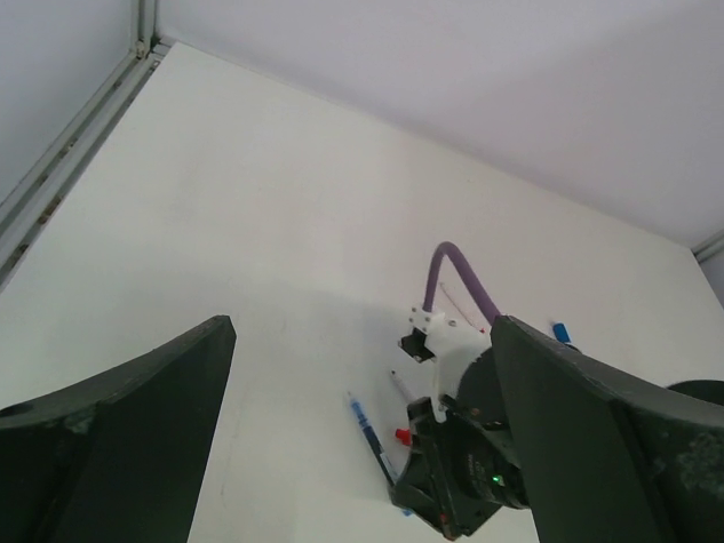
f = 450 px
dist the surface at (328, 446) to the surface at (694, 228)	0.943 m.
sensor-to-surface at (681, 210) distance	0.900 m.
depth to the surface at (328, 446)	0.414 m.
the surface at (694, 228) vs the surface at (669, 112) nearer	The surface at (669, 112).
camera-to-surface at (69, 407) distance	0.075 m.
distance from camera to the surface at (523, 87)	0.716 m.
depth reading for the surface at (109, 191)	0.481 m.
